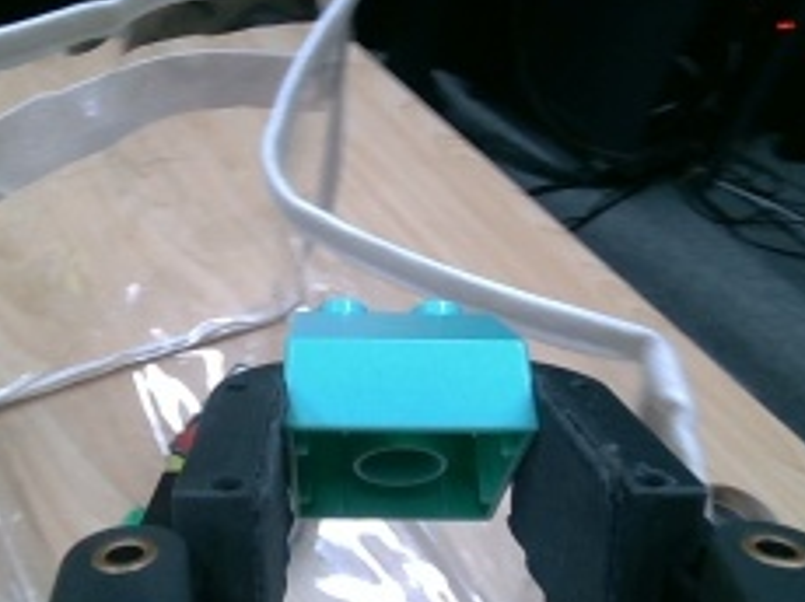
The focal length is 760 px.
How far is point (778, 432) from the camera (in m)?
0.437
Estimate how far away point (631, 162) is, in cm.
171.3
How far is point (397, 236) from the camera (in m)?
0.500
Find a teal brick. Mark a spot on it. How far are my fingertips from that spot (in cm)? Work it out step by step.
Where the fingertips would meet: pixel (398, 416), depth ≈ 11.2 cm
Teal brick: pixel (404, 425), depth ≈ 9.1 cm
Ahead = object depth - fingertip depth = 9.1 - 11.2 = -2.1 cm
Right of the fingertips ≈ -0.1 cm
Down from the fingertips ≈ 0.0 cm
Distance = √(ahead² + right² + down²) = √((-2.1)² + (-0.1)² + 0.0²) = 2.1 cm
